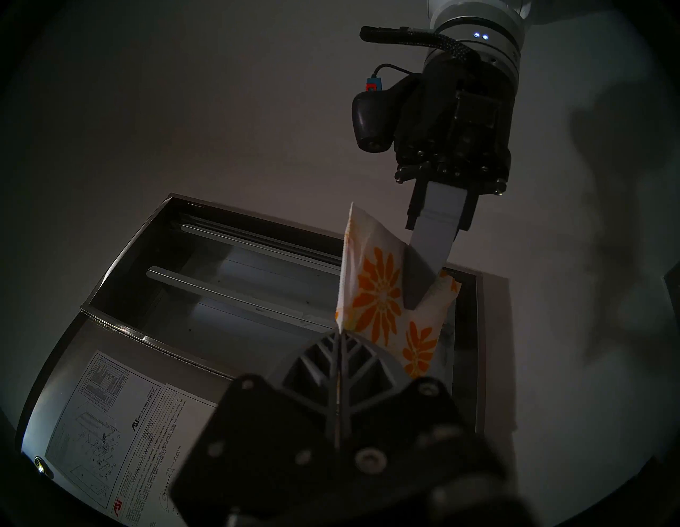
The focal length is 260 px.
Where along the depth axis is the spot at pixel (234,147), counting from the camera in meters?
Estimated at 0.715 m.
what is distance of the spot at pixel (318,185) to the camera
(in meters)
Depth: 0.652 m.
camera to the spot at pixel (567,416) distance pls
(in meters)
About 0.371 m.
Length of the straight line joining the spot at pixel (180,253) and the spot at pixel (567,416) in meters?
They're about 0.845 m apart.
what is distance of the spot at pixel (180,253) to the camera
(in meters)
Somewhere near 0.554 m.
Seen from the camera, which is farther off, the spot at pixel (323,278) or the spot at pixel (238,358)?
The spot at pixel (323,278) lies farther out.
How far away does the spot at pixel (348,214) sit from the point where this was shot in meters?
It's about 0.598 m away.
